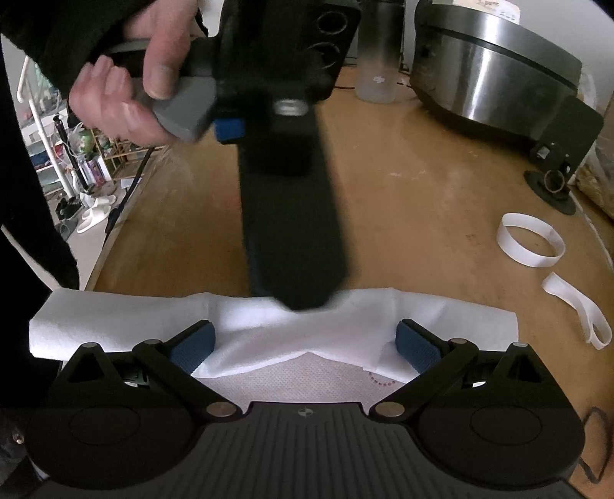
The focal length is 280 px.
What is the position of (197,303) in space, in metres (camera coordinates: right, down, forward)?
(-0.055, 0.022, 0.138)

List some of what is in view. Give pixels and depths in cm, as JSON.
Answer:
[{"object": "cooker", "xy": [495, 73], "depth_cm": 22.6}, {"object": "wooden bench", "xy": [422, 200], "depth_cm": 22.2}, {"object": "white shopping bag", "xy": [269, 326], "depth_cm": 13.9}]

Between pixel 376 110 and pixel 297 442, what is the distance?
0.424 meters

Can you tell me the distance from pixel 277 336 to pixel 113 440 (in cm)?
10.0

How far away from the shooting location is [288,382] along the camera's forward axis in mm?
122

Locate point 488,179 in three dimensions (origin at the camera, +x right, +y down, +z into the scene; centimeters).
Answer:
(19.6, -8.7, 24.5)

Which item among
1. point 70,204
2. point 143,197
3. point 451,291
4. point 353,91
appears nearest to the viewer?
point 451,291

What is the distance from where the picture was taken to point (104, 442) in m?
0.038

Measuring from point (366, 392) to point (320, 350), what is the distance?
0.030 meters

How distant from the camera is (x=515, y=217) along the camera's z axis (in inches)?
7.46

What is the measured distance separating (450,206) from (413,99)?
1.005ft

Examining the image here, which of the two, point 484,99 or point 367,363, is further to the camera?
point 484,99

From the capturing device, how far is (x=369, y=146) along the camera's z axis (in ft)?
0.952

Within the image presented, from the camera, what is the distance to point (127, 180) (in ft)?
5.236

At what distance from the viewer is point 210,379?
125 mm

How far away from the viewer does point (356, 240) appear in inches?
7.64

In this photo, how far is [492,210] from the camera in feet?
0.692

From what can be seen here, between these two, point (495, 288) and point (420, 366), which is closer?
point (420, 366)
